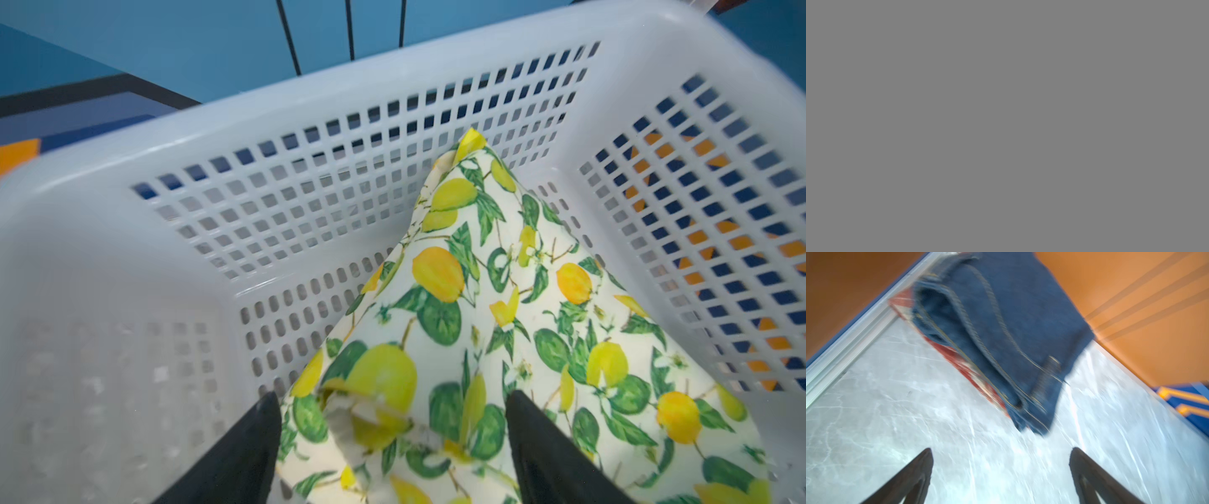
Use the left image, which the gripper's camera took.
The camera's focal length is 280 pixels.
(1) Which object, point column 179, row 211 or point column 243, row 367, has more distance to the camera?
A) point column 179, row 211
B) point column 243, row 367
Solution: B) point column 243, row 367
(2) Less than 9 cm between the lens and the basket at column 392, row 130?
A) Yes
B) No
Solution: B) No
(3) how far point column 243, row 367 from the basket at column 392, row 130
A) 7.6 cm
B) 15.7 cm
C) 32.2 cm
Solution: B) 15.7 cm
(4) Which one is closer to the lens, point column 429, row 227 or point column 724, row 341, in this image?
A) point column 429, row 227
B) point column 724, row 341
Solution: A) point column 429, row 227
(5) Depth reading at point column 407, row 184?
A) 18.3 cm
B) 28.2 cm
Solution: A) 18.3 cm
(6) Compare the depth of point column 426, row 453 and point column 311, row 161; which is closer to the camera?
A) point column 426, row 453
B) point column 311, row 161
Solution: A) point column 426, row 453
(7) dist point column 179, row 211 to point column 311, row 161?
A) 6.5 cm
B) 3.3 cm
Solution: A) 6.5 cm
